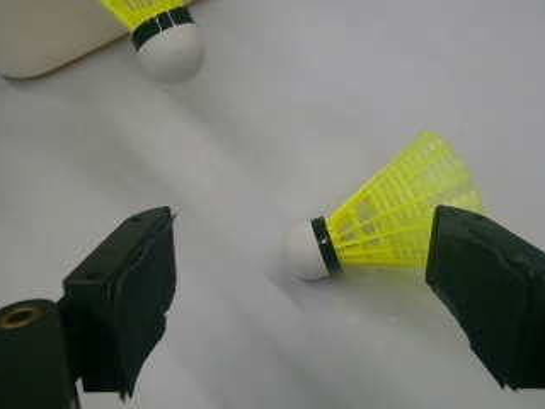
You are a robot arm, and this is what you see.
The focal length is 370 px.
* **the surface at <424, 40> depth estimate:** 27.7cm.
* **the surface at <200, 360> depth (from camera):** 15.8cm.
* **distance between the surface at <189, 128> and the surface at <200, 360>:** 13.8cm.
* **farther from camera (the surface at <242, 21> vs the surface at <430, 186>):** The surface at <242, 21>.
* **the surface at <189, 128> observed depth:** 23.2cm.
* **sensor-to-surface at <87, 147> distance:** 22.6cm.
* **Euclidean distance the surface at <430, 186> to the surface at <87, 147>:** 19.5cm.
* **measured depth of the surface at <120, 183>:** 21.0cm.
